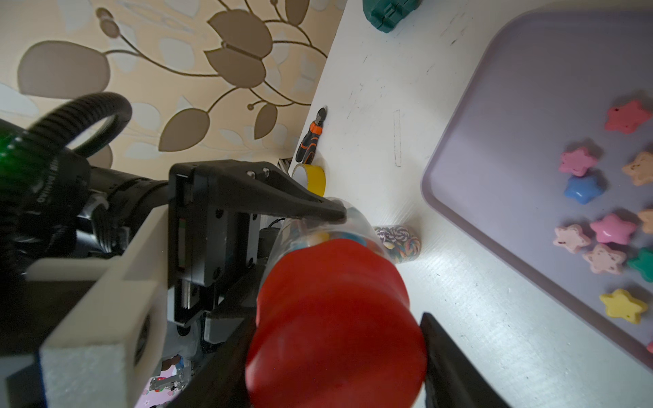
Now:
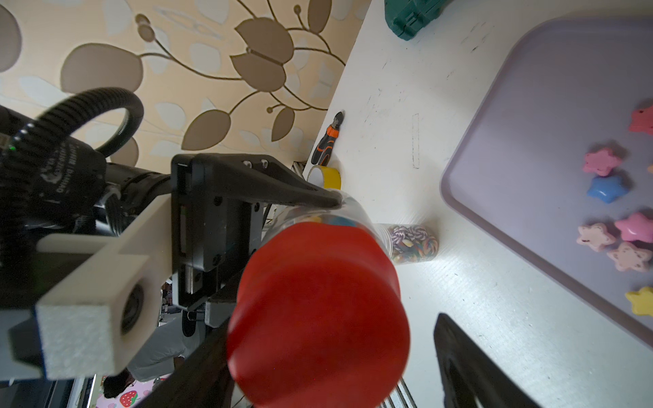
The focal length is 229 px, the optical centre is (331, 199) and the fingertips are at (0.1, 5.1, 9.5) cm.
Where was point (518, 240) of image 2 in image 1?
[497, 241]
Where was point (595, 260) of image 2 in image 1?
[571, 261]
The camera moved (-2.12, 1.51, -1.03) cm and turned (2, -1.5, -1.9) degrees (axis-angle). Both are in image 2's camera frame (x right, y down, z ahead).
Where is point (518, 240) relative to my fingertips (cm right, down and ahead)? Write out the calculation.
In image 1: (497, 241)
Lens distortion: small
Corrected for the turn = (497, 241) rotated by (-2, 1.5, 1.9) degrees = (506, 256)
Parallax in y = 256 - 240 = 16 px
Pixels from centre = 256 - 199 = 57 px
Depth = (focal length · move down - pixels from centre · move ahead) / parallax = (229 · 1.51 - 57 · (-1.03)) / 16 = (345.79 - (-58.71)) / 16 = 404.5 / 16 = 25.3 cm
Right of the camera ≈ 20.6 cm
Down from the camera ≈ 4.3 cm
From the fingertips = (right, down, depth) - fingertips = (20.6, 4.3, 25.3) - (0.1, 5.1, 9.5) = (20.5, -0.8, 15.8) cm
If I closed now, would that point be between the fingertips? no
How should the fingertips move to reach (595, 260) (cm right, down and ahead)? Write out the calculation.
In image 1: (571, 261)
Lens distortion: small
Corrected for the turn = (571, 261) rotated by (-2, 1.5, 1.9) degrees = (584, 280)
Parallax in y = 280 - 260 = 20 px
Pixels from centre = 280 - 199 = 81 px
Depth = (focal length · move down - pixels from centre · move ahead) / parallax = (229 · 1.51 - 81 · (-1.03)) / 20 = (345.79 - (-83.43)) / 20 = 429.22 / 20 = 21.5 cm
Right of the camera ≈ 24.8 cm
Down from the camera ≈ 5.3 cm
From the fingertips = (right, down, depth) - fingertips = (24.8, 5.3, 21.5) - (0.1, 5.1, 9.5) = (24.7, 0.2, 12.0) cm
If I closed now, would that point be between the fingertips? no
